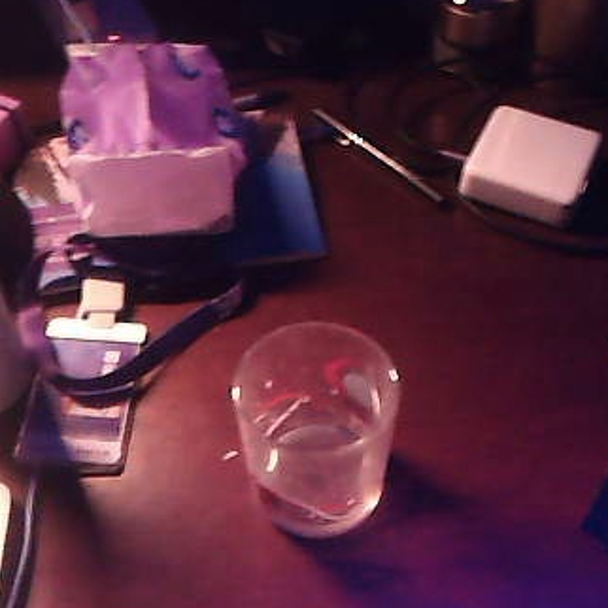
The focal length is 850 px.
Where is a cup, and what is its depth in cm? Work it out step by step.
Location: (314, 427)
Opposite edges: (291, 531), (328, 323)
Apparent size = √((328 - 291)² + (531 - 323)²) = 211 px
Actual size ≈ 11.3 cm
Distance from the camera = focal length × actual size / apparent size = 850 × 11.3 / 211 = 45.5 cm
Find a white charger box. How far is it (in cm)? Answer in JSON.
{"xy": [531, 161], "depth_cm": 59.2}
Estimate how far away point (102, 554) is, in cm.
45.9
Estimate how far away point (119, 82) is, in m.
0.564
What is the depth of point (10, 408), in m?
0.515
